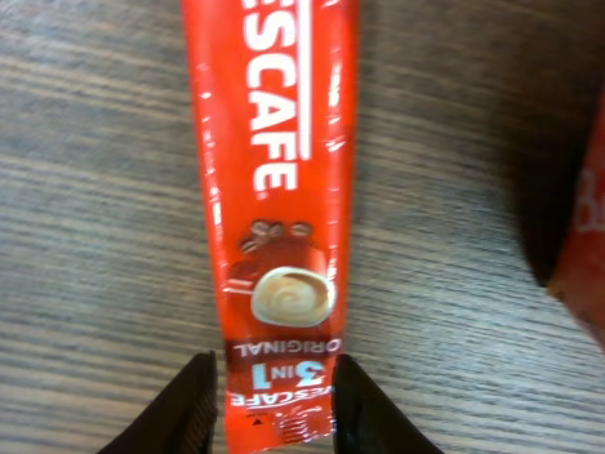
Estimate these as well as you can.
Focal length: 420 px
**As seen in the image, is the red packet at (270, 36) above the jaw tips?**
yes

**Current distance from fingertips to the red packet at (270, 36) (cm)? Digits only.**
7.0

